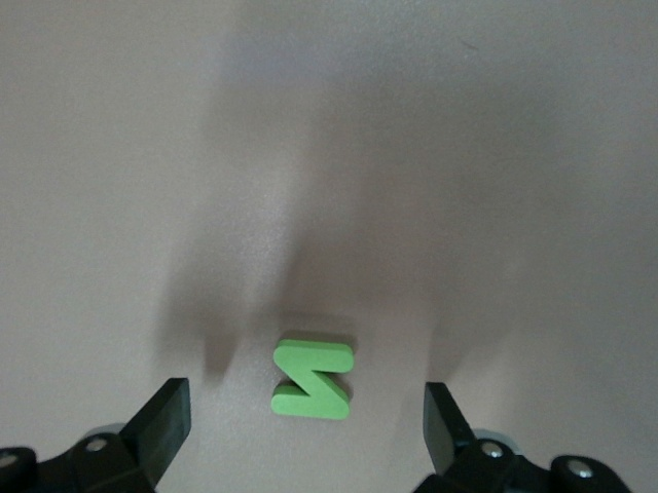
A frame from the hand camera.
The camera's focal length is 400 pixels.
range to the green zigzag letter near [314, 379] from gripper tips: 0.012 m
